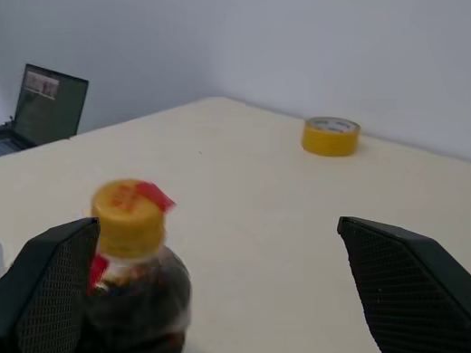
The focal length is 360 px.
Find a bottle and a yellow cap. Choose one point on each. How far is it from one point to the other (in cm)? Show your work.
Bottle: pixel (136, 303), depth ≈ 14.8 cm
Yellow cap: pixel (131, 222), depth ≈ 13.4 cm
Difference in the image plane ≈ 3.5 cm
Depth difference = 14.8 − 13.4 = 1.4 cm
Straight-line distance = √(difference in the image plane² + depth difference²) = √(3.5² + 1.4²) = 3.8 cm
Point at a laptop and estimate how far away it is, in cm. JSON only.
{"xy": [52, 99], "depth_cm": 88.6}
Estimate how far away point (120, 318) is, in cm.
14.7
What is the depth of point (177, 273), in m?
0.164
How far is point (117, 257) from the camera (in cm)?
14.1
